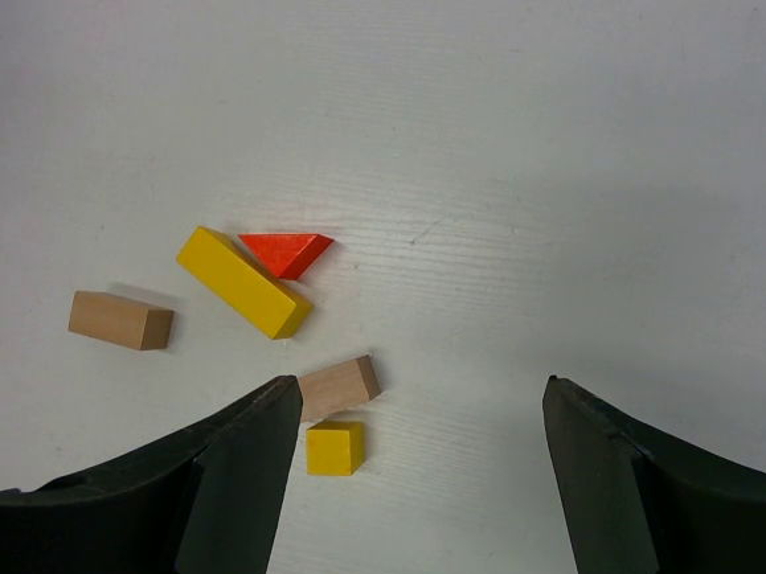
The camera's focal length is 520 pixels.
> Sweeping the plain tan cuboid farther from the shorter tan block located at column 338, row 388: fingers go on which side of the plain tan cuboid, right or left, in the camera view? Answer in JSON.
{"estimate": "right"}
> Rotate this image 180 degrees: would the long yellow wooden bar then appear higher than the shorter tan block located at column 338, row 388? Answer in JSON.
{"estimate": "no"}
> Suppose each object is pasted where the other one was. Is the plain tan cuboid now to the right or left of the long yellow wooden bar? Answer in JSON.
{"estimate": "right"}
